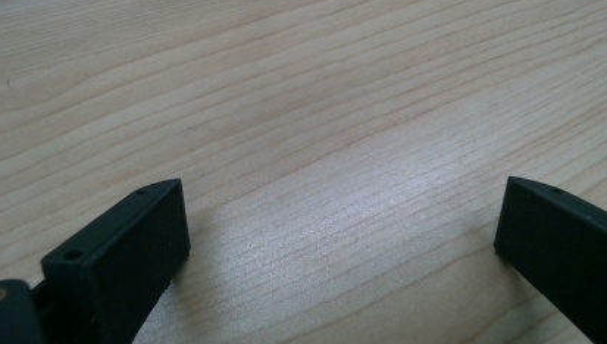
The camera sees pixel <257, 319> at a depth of 96 millimetres.
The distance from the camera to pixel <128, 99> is 131 millimetres.
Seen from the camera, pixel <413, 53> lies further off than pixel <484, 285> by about 44 millimetres.
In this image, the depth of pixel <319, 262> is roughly 103 millimetres.
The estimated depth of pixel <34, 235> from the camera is 107 millimetres.
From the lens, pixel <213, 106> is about 130 millimetres away.
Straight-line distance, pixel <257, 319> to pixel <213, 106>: 82 millimetres.
